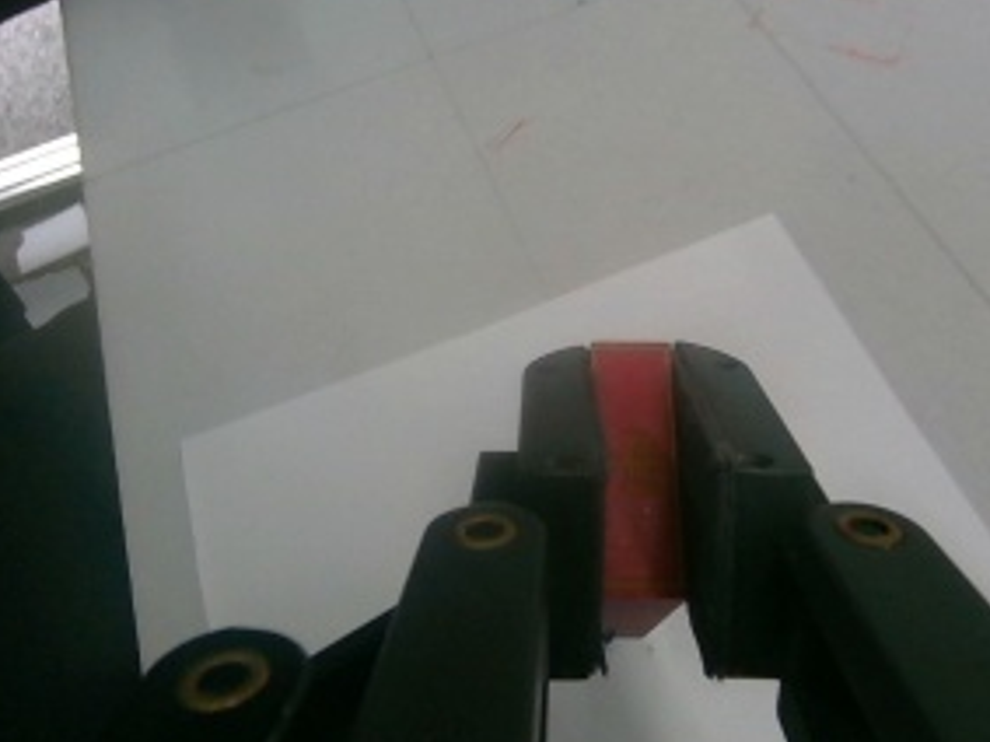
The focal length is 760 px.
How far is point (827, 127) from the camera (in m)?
0.20
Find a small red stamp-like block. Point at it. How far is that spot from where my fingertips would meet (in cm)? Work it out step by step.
Where the fingertips would meet: at (621, 425), depth ≈ 11.2 cm
Small red stamp-like block: at (631, 365), depth ≈ 11.1 cm
Forward = object depth − fingertip depth = 11.1 − 11.2 = -0.1 cm
Right of the fingertips ≈ 0.1 cm
Down from the fingertips ≈ -0.9 cm
Distance = √(forward² + right² + down²) = √((-0.1)² + 0.1² + (-0.9)²) = 0.9 cm
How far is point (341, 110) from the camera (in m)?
0.22
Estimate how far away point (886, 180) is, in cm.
19.0
